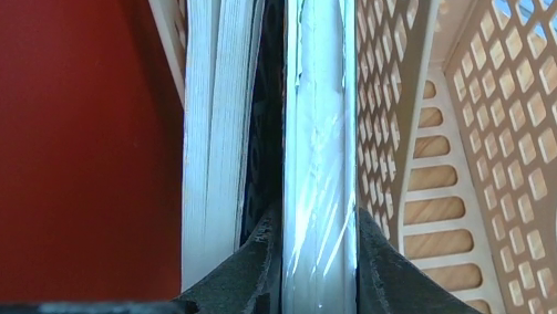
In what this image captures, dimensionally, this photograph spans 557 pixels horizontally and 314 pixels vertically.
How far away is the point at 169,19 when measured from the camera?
147 mm

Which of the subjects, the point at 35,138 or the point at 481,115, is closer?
the point at 35,138

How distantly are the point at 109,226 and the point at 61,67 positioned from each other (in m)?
0.05

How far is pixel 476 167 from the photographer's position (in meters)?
0.32

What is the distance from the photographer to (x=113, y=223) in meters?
0.16

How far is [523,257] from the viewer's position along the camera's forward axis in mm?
262

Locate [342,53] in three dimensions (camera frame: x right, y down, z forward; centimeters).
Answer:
(1.5, -2.4, 10.9)

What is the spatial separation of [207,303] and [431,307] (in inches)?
1.40

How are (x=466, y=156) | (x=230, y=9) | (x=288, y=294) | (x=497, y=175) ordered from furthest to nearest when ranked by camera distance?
(x=466, y=156) → (x=497, y=175) → (x=230, y=9) → (x=288, y=294)

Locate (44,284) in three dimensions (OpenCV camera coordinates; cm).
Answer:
(-5.6, 3.1, 12.1)

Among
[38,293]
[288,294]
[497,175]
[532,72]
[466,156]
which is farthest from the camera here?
[466,156]

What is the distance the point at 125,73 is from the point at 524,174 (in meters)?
0.21

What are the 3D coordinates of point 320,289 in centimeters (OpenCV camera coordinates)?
(0.9, 2.7, 9.7)

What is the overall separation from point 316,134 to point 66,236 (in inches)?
2.86

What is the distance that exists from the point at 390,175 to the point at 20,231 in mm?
155

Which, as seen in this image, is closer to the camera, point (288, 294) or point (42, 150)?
point (288, 294)

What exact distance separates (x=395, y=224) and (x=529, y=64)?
0.356ft

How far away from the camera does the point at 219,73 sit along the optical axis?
138mm

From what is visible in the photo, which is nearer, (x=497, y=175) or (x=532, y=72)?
(x=532, y=72)

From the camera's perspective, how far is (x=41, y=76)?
116mm

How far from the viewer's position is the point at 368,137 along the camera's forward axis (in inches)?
9.76

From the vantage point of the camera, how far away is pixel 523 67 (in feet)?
0.81

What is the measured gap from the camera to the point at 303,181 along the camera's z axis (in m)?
0.10
